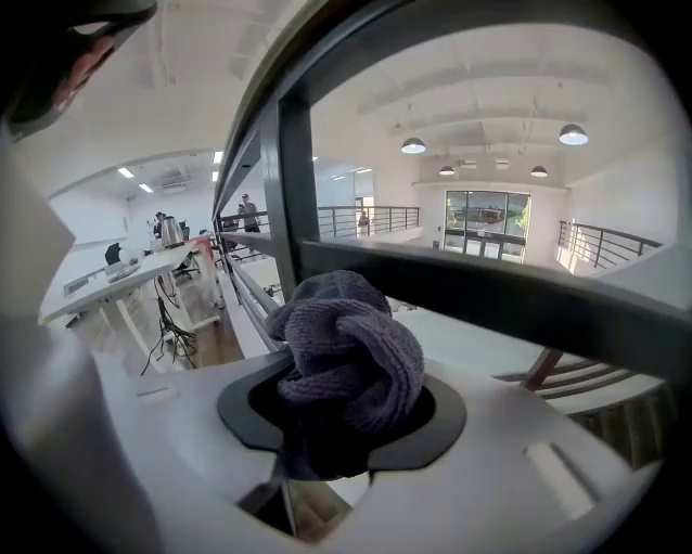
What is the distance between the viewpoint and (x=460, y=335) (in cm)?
114.5

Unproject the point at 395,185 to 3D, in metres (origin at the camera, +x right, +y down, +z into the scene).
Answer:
(1.417, -2.606, 4.243)

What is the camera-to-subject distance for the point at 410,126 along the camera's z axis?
278.0 cm

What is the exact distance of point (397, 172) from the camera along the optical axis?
4099 millimetres

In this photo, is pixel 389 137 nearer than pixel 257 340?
No

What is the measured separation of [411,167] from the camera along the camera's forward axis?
4.435m

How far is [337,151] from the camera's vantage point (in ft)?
8.863

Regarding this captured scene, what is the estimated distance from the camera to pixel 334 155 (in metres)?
2.705

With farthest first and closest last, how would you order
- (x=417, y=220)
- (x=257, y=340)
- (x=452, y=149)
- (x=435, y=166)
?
(x=417, y=220) > (x=435, y=166) > (x=452, y=149) > (x=257, y=340)

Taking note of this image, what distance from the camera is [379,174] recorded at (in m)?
3.655

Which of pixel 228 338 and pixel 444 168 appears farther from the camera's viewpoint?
pixel 444 168

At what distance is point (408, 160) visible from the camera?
4215 millimetres

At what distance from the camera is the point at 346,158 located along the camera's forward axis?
9.532 feet

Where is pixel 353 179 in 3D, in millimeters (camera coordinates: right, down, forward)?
(204, -2772, 4250)

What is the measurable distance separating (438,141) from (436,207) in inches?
86.64

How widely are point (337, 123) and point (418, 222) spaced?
4.308m

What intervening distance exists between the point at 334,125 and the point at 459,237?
4958 mm

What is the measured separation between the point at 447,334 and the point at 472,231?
501.6 cm

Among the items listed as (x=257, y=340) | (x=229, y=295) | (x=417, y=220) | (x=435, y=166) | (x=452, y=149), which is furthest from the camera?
(x=417, y=220)

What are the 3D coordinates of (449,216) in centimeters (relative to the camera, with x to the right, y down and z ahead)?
(350.8, -204.4, 484.1)

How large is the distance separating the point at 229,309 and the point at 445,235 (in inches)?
243.49

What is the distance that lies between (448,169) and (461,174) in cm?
99.8

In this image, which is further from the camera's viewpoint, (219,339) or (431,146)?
(431,146)
